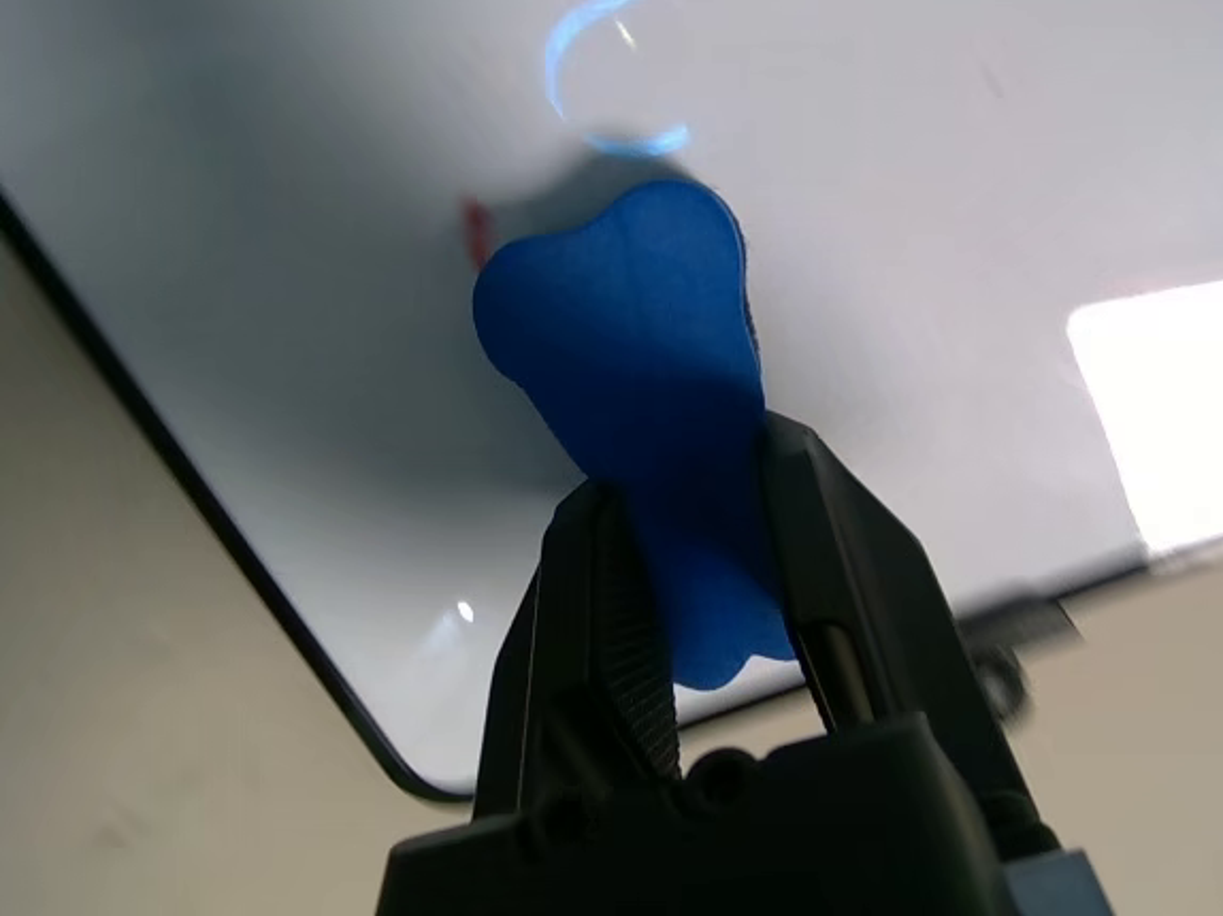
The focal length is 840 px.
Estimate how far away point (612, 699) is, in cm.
9.3
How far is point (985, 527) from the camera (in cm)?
17.2
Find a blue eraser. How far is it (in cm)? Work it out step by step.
Position in the image: (618, 320)
Edges: (584, 227), (775, 659)
Size in pixels = √((775 − 584)² + (659 − 227)²) = 472 px
Real size ≈ 7.5 cm
Distance from the camera = focal length × real size / size in pixels = 840 × 7.5 / 472 = 13.3 cm
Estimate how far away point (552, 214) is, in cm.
14.1
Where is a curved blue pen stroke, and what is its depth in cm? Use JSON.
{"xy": [608, 1], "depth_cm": 12.6}
